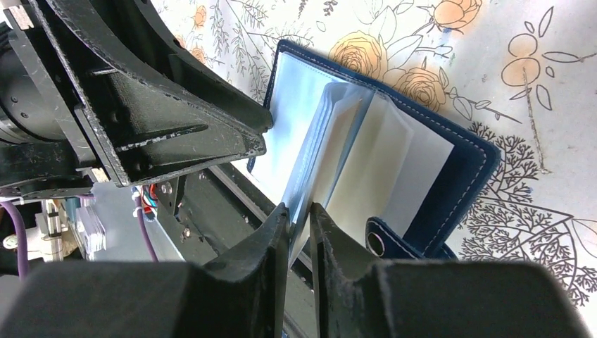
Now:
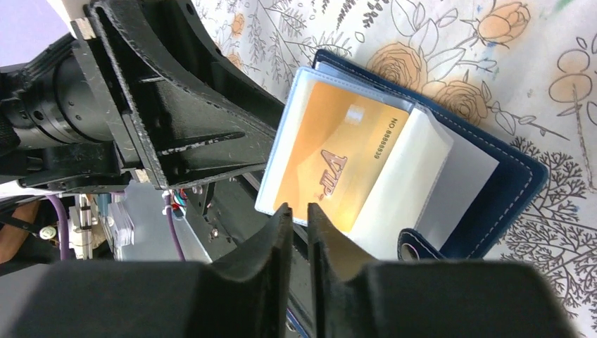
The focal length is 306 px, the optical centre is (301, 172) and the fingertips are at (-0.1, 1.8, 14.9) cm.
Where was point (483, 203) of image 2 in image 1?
[442, 187]
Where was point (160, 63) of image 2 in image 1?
[111, 53]
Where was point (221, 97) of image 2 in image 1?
[181, 89]
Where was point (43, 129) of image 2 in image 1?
out of view
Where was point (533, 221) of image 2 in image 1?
[492, 204]
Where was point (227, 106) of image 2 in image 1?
[188, 98]
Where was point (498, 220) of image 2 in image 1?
[457, 204]
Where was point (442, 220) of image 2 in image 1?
[403, 205]
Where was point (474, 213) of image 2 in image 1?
[433, 198]
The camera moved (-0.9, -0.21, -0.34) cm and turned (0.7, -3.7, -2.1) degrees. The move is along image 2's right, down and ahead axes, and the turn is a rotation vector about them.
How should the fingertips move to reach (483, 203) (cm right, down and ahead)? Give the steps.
Match in image 1: (442, 187)
Lens distortion: small
With the camera's turn undone = (442, 187) rotated by (-0.7, 3.7, 2.1) degrees = (466, 197)
Disparity in x = 466 − 483 = -17 px
Pixels from centre = 466 − 301 = 165 px
Depth = (focal length × move right − pixels from centre × move ahead) / disparity = (306 × (-0.9) − 165 × (-0.34)) / (-17) = (-275.4 − (-56.1)) / (-17) = -219.3 / (-17) = 12.9 cm
Right of the camera = (x − centre x) × depth / focal length = (483 − 301) × 12.9 / 306 = 7.7 cm
Down from the camera = (y − centre y) × depth / focal length = (203 − 172) × 12.9 / 306 = 1.3 cm
From the fingertips = (right, down, depth) − fingertips = (7.7, 1.3, 12.9) − (-0.1, 1.8, 14.9) = (7.8, -0.5, -2.0) cm
Between the fingers? no
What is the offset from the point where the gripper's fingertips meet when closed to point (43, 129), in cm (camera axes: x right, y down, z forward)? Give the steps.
Match in image 1: out of view, so can't triangulate
Depth by eye ≈ 19.1 cm
Right of the camera ≈ -16.4 cm
Down from the camera ≈ -2.7 cm
From the fingertips = (right, down, depth) − fingertips = (-16.4, -2.7, 19.1) − (-0.1, 1.8, 14.9) = (-16.3, -4.5, 4.2) cm
Between the fingers? no
